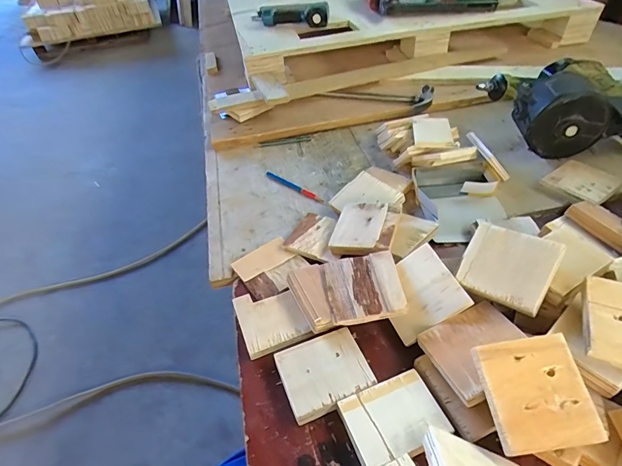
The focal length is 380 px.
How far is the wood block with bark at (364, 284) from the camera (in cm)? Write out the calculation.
Edges: (326, 295), (400, 279)
Real size across the line of sight ≈ 9.1 cm
Size in the image = √((400 − 326)² + (295 − 279)²) = 76 px
Depth = focal length × real size ÷ size in the image = 380 × 9.1 ÷ 76 = 45.5 cm
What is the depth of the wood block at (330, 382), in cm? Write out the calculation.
Edges: (285, 393), (367, 361)
Real size across the line of sight ≈ 9.6 cm
Size in the image = √((367 − 285)² + (393 − 361)²) = 88 px
Depth = focal length × real size ÷ size in the image = 380 × 9.6 ÷ 88 = 41.5 cm
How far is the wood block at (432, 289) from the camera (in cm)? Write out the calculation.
Edges: (389, 321), (455, 278)
Real size across the line of sight ≈ 9.2 cm
Size in the image = √((455 − 389)² + (321 − 278)²) = 79 px
Depth = focal length × real size ÷ size in the image = 380 × 9.2 ÷ 79 = 44.3 cm
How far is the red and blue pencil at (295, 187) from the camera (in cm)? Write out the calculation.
Edges: (266, 173), (324, 202)
Real size across the line of sight ≈ 11.7 cm
Size in the image = √((324 − 266)² + (202 − 173)²) = 65 px
Depth = focal length × real size ÷ size in the image = 380 × 11.7 ÷ 65 = 68.4 cm
